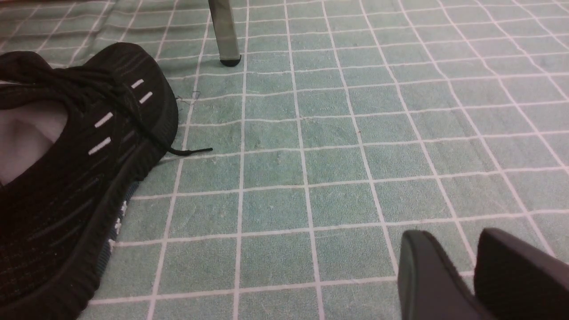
Question: The spot at pixel (504, 300) vs the spot at pixel (247, 298), which is nearer the lens? Use a full sentence.
Answer: Of the spot at pixel (504, 300) and the spot at pixel (247, 298), the lower depth value goes to the spot at pixel (504, 300).

Question: The spot at pixel (444, 270) vs the spot at pixel (315, 43), which is nearer the lens? Use a full sentence.
Answer: Of the spot at pixel (444, 270) and the spot at pixel (315, 43), the lower depth value goes to the spot at pixel (444, 270).

Question: The spot at pixel (332, 213) vs the spot at pixel (122, 306), which is nearer the lens? Use a full sentence.
Answer: Of the spot at pixel (332, 213) and the spot at pixel (122, 306), the lower depth value goes to the spot at pixel (122, 306).

Question: How far is the spot at pixel (47, 266) from me, looking through this camera? Use a full sentence.
Answer: The range from the camera to the spot at pixel (47, 266) is 22.5cm.

